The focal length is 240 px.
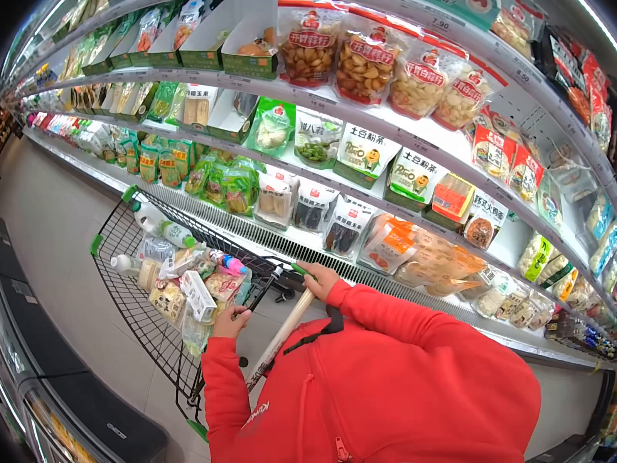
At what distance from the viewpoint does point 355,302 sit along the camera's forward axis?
0.465 m

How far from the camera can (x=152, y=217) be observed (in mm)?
865

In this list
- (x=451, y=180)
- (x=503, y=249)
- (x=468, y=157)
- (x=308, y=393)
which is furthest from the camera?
(x=503, y=249)

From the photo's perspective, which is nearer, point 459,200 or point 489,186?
point 489,186

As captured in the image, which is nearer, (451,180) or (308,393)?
(308,393)

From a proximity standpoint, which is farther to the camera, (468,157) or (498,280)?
(498,280)

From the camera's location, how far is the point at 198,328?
0.779m

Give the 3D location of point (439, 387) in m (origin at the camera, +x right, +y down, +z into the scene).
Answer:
(0.129, 0.154, 0.172)

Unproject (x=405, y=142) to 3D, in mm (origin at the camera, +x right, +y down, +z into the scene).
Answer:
(208, -196, 465)

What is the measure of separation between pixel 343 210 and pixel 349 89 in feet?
1.855

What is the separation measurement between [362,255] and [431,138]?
628mm

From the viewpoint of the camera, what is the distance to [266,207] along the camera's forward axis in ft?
3.339

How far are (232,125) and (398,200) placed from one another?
624mm

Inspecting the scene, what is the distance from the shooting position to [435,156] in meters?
0.454

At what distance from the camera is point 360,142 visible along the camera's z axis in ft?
2.146

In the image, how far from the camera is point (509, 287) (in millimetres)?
877

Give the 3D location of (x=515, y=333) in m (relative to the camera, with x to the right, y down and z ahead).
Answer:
(1.288, 0.621, 0.962)

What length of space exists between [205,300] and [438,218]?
2.699 ft

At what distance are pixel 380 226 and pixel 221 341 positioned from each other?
68.7 centimetres

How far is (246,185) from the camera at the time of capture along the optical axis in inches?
38.82

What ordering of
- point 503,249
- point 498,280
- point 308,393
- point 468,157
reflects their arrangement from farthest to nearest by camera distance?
point 498,280 → point 503,249 → point 468,157 → point 308,393

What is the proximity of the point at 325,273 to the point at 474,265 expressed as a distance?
2.481ft

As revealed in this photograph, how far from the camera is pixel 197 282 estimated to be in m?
0.794
